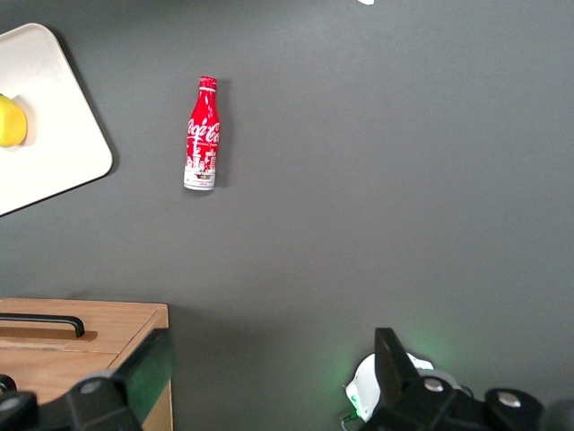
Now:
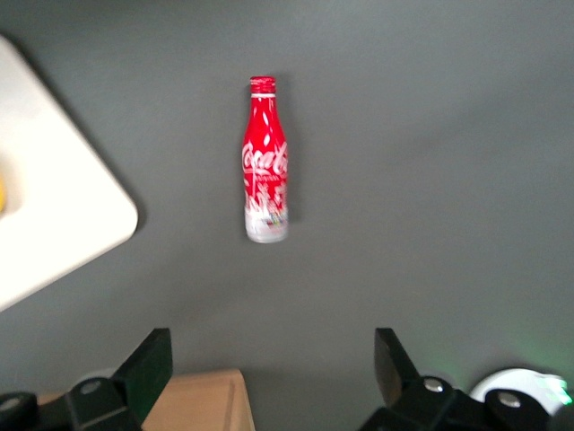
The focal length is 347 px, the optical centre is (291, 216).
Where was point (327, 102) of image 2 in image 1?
[253, 103]
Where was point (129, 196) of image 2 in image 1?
[108, 146]
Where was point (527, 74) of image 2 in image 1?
[395, 105]
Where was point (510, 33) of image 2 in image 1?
[382, 75]
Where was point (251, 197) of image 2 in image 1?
[189, 156]
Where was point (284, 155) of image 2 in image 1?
[215, 131]
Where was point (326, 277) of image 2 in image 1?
[241, 234]
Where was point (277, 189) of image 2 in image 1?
[207, 153]
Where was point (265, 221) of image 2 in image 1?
[196, 174]
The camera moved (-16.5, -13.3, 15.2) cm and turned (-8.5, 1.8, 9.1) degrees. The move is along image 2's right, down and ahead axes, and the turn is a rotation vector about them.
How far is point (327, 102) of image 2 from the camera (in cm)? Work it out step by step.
Match in image 1: (253, 103)
Lens distortion: small
Corrected for the turn = (253, 103) rotated by (8.5, -1.8, -9.1) degrees = (216, 51)
Shift in x = 216 − 327 = -111 px
Pixels from centre = 216 − 291 = -75 px
Depth = (focal length × move right − pixels from centre × move ahead) ÷ shift = (347 × (-16.5) − (-75) × 15.2) ÷ (-111) = (-5725.5 − (-1140)) ÷ (-111) = -4585.5 ÷ (-111) = 41.3 cm
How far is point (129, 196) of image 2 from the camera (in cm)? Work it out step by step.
Match in image 1: (108, 146)
Lens distortion: small
Corrected for the turn = (108, 146) rotated by (8.5, -1.8, -9.1) degrees = (73, 122)
Shift in y = 122 − 196 = -74 px
Pixels from centre = 122 − 216 = -94 px
Depth = (focal length × move down − pixels from centre × move ahead) ÷ shift = (347 × (-13.3) − (-94) × 15.2) ÷ (-74) = (-4615.1 − (-1428.8)) ÷ (-74) = -3186.3 ÷ (-74) = 43.1 cm
